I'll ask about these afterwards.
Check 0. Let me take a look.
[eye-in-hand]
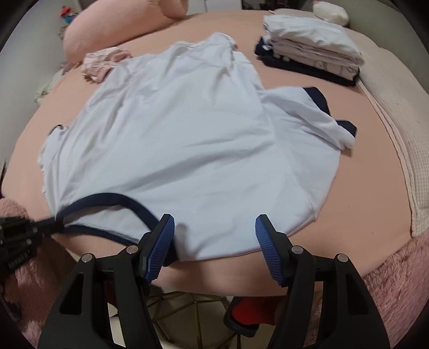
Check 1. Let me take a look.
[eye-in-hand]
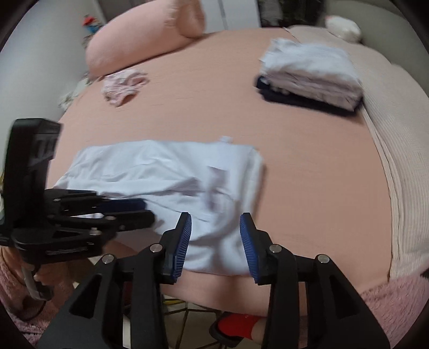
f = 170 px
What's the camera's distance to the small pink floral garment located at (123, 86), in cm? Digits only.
46
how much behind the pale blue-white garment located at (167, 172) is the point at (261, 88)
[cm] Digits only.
8
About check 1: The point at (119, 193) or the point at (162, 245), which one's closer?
point at (162, 245)
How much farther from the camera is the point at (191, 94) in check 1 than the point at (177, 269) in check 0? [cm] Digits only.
24
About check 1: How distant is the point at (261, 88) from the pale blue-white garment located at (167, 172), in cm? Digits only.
25
